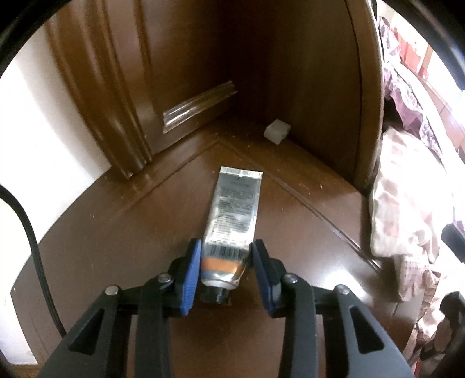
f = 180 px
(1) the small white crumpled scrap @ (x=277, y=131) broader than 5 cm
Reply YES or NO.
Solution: NO
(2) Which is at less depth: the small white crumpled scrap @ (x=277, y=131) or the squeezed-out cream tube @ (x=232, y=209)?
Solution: squeezed-out cream tube
